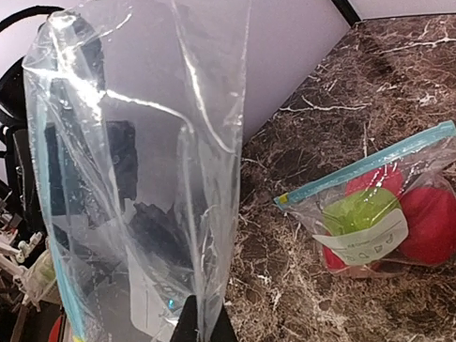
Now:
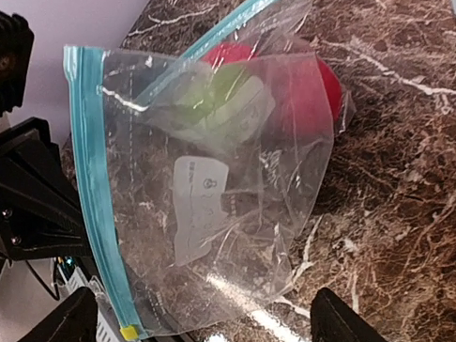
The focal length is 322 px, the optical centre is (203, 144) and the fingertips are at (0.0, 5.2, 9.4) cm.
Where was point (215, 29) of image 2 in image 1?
[374, 156]
